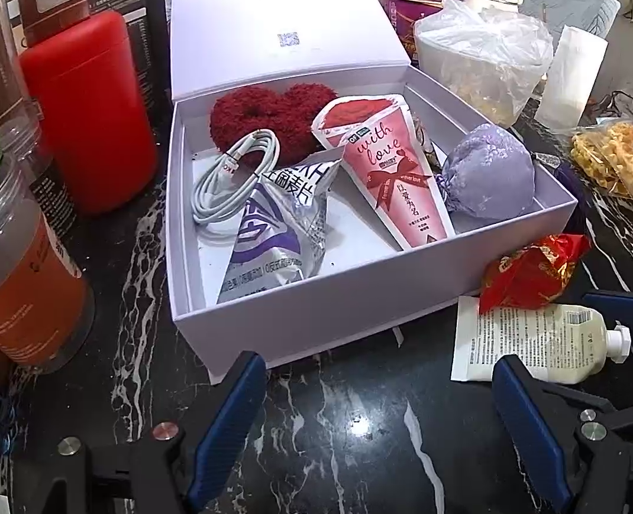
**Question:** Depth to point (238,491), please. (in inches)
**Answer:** 5.5

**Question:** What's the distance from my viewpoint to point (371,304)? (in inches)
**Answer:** 6.7

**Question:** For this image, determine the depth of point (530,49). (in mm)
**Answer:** 270

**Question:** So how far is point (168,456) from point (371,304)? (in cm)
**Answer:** 11.9

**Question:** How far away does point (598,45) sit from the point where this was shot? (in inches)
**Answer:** 9.6

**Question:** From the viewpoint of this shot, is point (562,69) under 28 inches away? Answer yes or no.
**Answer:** yes

